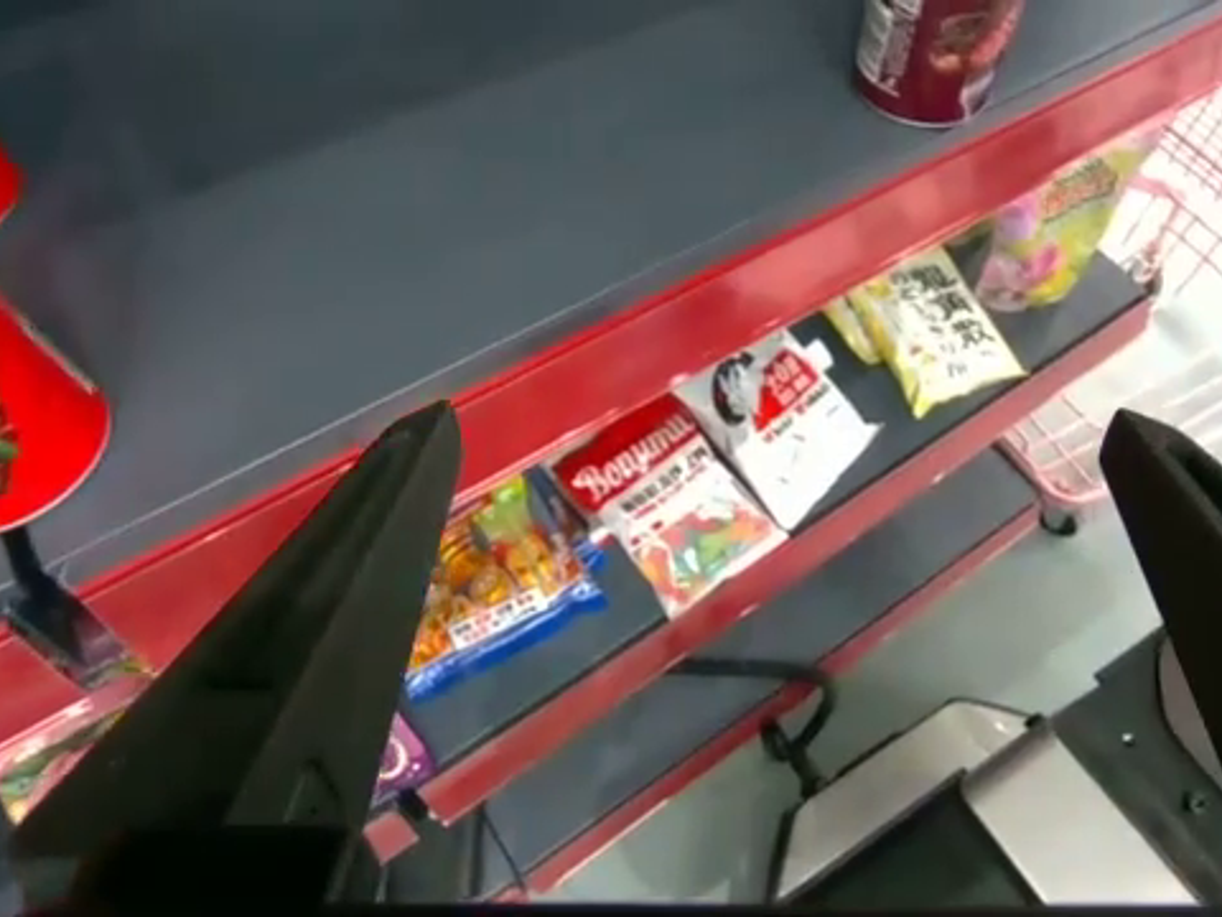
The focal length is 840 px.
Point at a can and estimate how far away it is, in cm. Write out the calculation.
Location: (933, 47)
Opposite edges: (856, 63), (996, 63)
Span in the image = 996 - 856 = 140 px
True span: about 6.1 cm
Distance from the camera = focal length * true span / span in the image = 840 * 6.1 / 140 = 36.6 cm
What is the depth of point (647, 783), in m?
1.043
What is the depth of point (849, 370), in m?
0.823
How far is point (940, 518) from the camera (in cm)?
121.6
